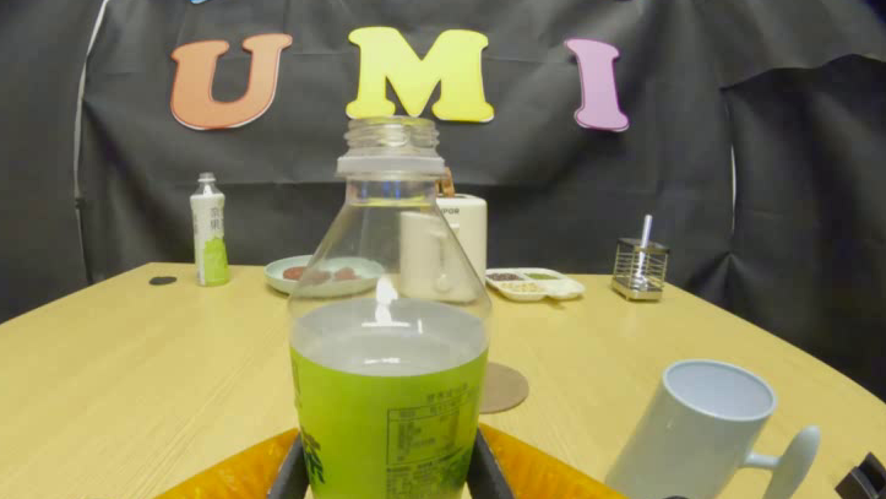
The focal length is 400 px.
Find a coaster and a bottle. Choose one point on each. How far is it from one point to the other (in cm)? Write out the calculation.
Coaster: at (504, 392), depth ~ 31.0 cm
Bottle: at (389, 303), depth ~ 10.4 cm
Difference in the image plane ~ 14.1 cm
Depth difference = 31.0 - 10.4 = 20.6 cm
Distance = sqrt(difference in the image plane**2 + depth difference**2) = sqrt(14.1**2 + 20.6**2) = 25.0 cm
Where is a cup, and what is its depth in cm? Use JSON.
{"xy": [683, 456], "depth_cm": 12.6}
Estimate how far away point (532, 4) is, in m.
0.71
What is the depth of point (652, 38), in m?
0.69
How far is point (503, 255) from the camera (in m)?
0.86
